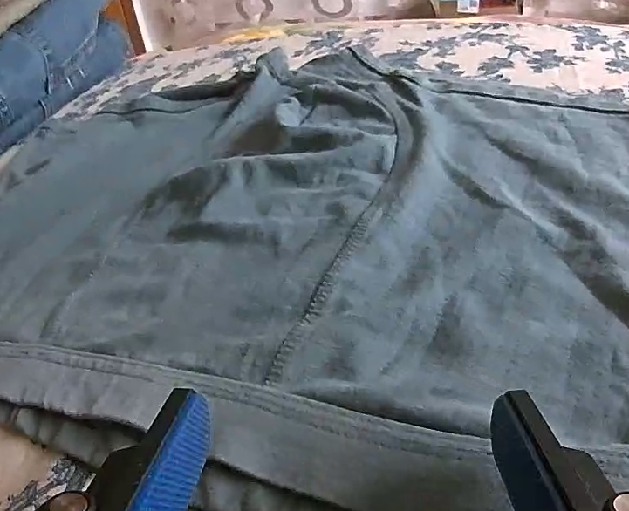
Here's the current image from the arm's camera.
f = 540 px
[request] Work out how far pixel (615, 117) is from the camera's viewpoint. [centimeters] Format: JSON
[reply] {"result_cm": 27.0}
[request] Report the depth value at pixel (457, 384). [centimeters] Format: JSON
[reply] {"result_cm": 15.5}
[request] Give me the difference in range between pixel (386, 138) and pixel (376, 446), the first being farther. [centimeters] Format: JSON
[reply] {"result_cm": 13.1}
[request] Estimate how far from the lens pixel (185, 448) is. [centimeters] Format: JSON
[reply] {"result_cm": 10.1}
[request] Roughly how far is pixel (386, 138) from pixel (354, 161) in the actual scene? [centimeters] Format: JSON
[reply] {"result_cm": 2.7}
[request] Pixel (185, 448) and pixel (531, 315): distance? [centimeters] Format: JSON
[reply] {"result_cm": 12.3}
